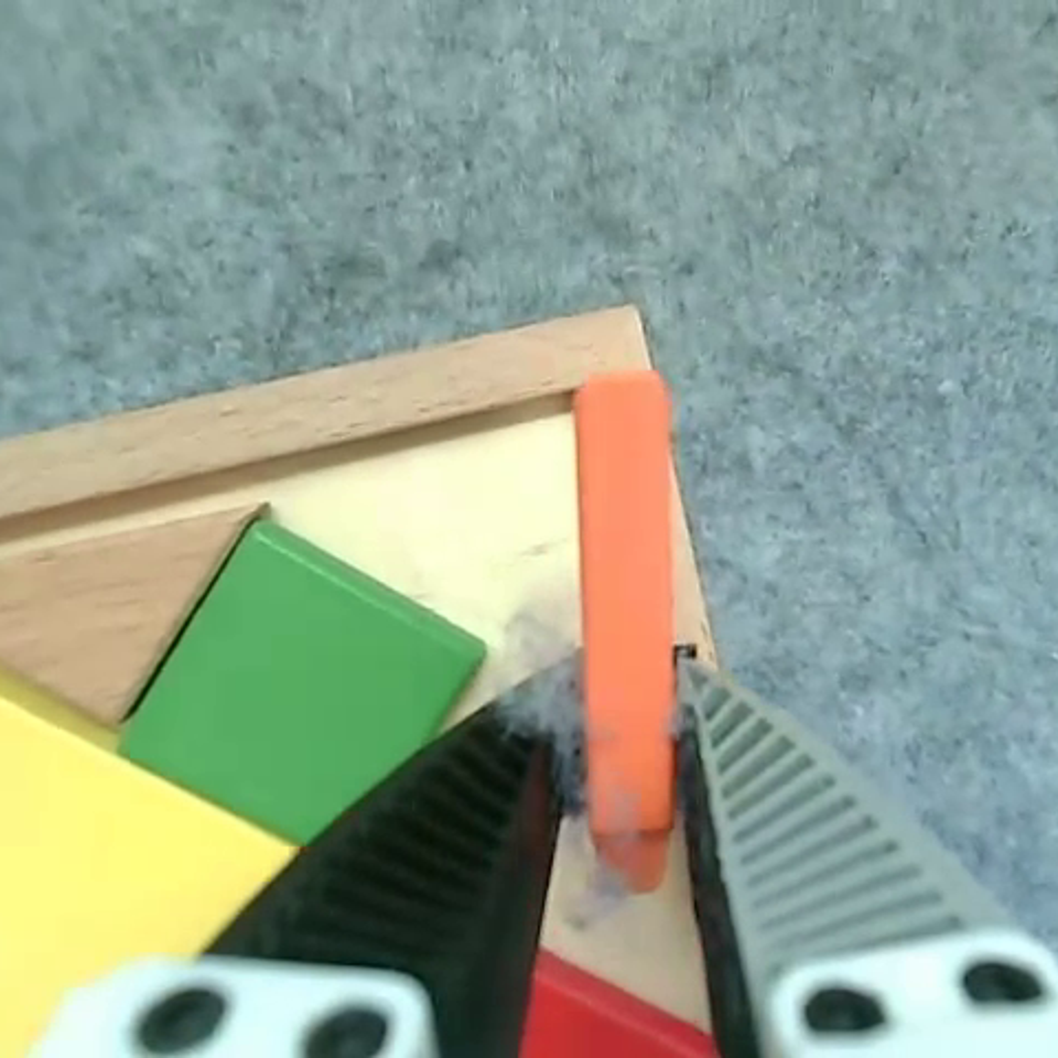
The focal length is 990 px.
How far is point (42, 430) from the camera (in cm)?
12.7
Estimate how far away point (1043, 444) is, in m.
0.157
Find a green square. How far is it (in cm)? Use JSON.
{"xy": [309, 677], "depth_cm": 13.3}
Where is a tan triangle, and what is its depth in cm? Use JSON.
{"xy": [82, 616], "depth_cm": 12.8}
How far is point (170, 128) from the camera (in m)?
0.135
